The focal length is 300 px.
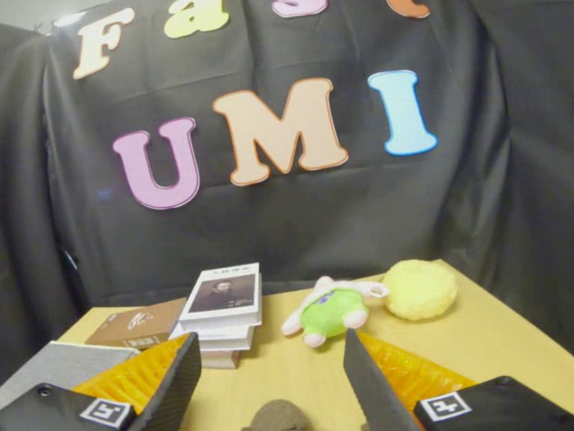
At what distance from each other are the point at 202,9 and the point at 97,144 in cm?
66.0

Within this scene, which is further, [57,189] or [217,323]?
[57,189]

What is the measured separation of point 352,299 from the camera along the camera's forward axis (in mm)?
531

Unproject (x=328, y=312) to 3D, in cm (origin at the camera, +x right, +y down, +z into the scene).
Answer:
(8.1, 21.0, 53.1)

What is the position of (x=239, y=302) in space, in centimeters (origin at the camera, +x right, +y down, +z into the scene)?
(-10.2, 21.5, 61.0)

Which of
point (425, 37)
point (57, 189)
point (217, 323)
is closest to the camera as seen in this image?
point (217, 323)

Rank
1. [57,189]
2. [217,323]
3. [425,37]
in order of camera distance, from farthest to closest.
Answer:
[57,189]
[425,37]
[217,323]

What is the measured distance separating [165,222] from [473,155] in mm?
1082

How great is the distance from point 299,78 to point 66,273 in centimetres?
115.2

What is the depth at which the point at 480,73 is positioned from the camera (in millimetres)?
751

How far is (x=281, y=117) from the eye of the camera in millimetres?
845

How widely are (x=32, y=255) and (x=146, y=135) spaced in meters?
0.635

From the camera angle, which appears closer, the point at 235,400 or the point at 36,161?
the point at 235,400

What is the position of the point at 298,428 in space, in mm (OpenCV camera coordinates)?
(17, 312, 284)

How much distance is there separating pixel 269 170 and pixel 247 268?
1.128 feet

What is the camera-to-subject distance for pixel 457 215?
2.914 feet

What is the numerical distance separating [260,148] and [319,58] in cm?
37.9

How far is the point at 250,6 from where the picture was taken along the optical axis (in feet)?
2.425

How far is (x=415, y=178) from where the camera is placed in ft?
2.801

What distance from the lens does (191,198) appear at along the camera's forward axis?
0.936 m

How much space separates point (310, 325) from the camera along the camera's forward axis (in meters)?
0.541

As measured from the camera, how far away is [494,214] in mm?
851
